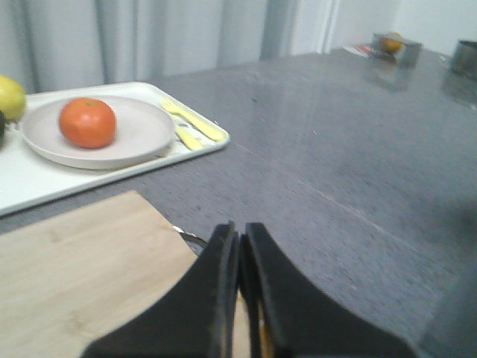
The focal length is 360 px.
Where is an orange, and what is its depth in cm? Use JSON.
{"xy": [86, 122], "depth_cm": 46.0}
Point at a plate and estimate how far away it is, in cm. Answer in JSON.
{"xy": [144, 127], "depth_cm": 57.5}
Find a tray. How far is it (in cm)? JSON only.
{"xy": [32, 179], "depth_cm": 42.4}
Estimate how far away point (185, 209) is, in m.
0.422
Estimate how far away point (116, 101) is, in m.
0.594
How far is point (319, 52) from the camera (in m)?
1.204
